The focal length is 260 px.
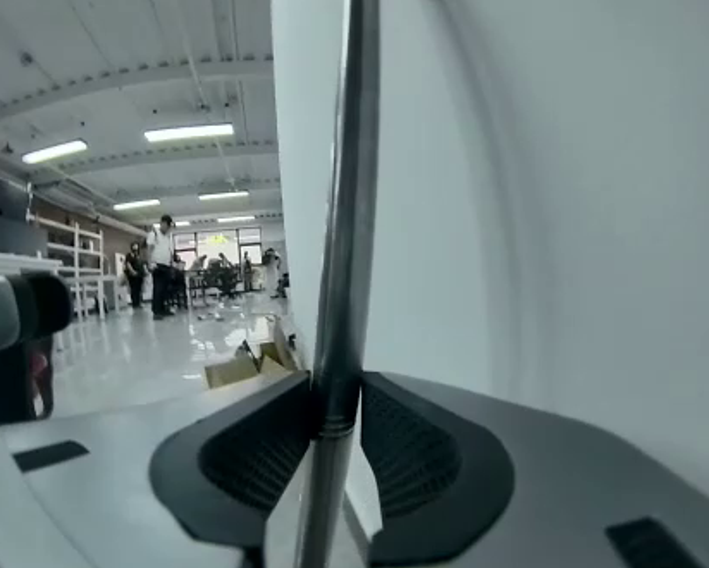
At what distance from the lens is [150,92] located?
6.914 feet

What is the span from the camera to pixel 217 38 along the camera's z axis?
1.70m

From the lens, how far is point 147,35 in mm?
1340

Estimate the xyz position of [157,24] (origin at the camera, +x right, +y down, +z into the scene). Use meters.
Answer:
(-1.851, -2.350, 1.278)

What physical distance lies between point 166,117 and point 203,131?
30.96 inches

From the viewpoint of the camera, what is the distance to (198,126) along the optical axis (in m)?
2.61

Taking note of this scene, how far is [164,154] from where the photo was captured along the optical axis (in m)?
3.53

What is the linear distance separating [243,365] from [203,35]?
302.4 centimetres

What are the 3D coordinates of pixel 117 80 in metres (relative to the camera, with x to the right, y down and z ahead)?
(-2.630, -2.145, 1.634)

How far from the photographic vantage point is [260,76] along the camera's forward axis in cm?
221.3

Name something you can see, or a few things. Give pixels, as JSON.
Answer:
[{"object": "hall", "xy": [160, 267]}]

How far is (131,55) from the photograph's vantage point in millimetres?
1494

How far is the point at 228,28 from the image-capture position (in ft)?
5.27
